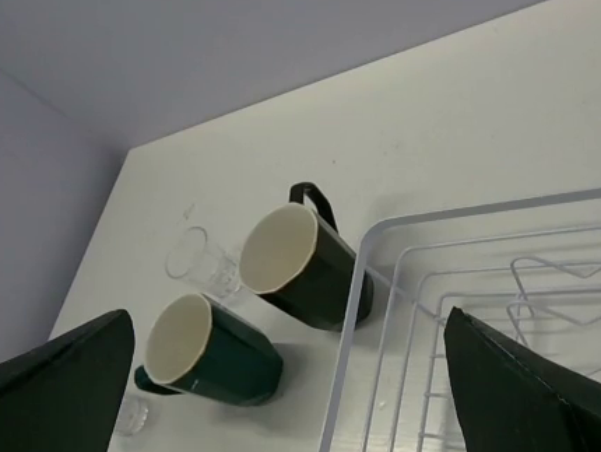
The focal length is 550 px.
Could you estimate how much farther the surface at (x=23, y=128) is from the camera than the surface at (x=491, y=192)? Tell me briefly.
43.4 centimetres.
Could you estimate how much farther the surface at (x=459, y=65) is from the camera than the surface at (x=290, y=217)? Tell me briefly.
12.5 centimetres.
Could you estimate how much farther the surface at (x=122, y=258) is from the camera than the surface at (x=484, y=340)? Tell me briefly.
71.1 centimetres.
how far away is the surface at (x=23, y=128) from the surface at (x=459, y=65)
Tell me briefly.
About 70.6 centimetres.
